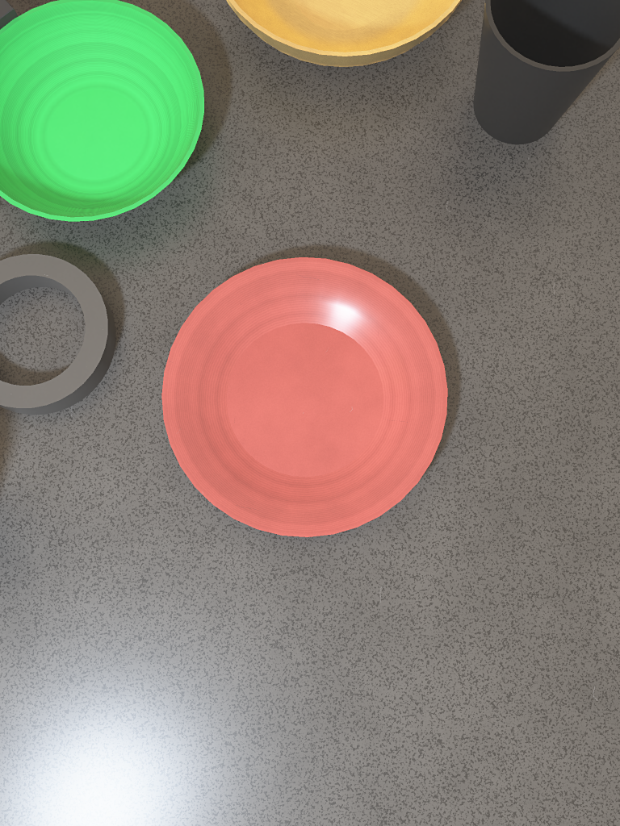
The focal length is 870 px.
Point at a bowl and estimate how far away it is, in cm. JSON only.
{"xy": [94, 109], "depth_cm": 63.0}
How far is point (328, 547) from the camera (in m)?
0.576
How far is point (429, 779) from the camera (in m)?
0.549
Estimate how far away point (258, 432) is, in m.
0.586
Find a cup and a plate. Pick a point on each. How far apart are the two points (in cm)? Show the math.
Cup: pixel (546, 37), depth ≈ 60.1 cm
Plate: pixel (304, 397), depth ≈ 59.0 cm
Gap across the image ≈ 29.9 cm
Depth gap = 60.1 - 59.0 = 1.1 cm
Straight-line distance = √(gap across the image² + depth gap²) = √(29.9² + 1.1²) = 29.9 cm
